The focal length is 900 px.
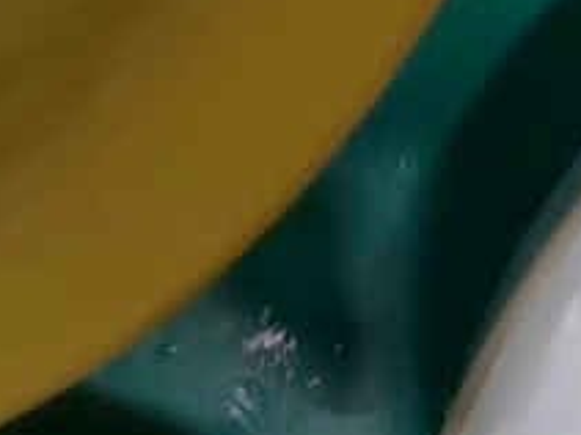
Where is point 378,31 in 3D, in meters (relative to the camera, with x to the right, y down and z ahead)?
(0.006, -0.013, 0.063)

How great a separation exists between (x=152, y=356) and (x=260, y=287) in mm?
15

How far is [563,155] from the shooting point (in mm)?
87

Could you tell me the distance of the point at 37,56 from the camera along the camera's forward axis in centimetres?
8.2

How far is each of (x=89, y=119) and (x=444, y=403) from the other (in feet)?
0.173

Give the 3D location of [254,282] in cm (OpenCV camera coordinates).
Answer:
(-0.4, 0.7, 9.8)

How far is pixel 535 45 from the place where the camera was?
82 mm

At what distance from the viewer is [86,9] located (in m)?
0.079

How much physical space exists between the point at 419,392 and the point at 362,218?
0.025 meters

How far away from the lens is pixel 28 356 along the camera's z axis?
0.079 m

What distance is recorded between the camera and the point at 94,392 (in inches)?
4.15

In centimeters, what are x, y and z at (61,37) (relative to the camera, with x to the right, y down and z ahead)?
(-1.9, -1.5, 8.1)

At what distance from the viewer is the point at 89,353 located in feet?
0.247

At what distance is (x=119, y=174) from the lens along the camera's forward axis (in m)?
0.078

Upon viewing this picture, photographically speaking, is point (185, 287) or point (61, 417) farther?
point (61, 417)

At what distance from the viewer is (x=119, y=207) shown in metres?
0.077

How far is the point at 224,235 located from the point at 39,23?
0.027m

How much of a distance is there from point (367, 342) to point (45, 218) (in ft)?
0.127

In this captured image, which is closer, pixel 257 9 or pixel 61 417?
pixel 257 9
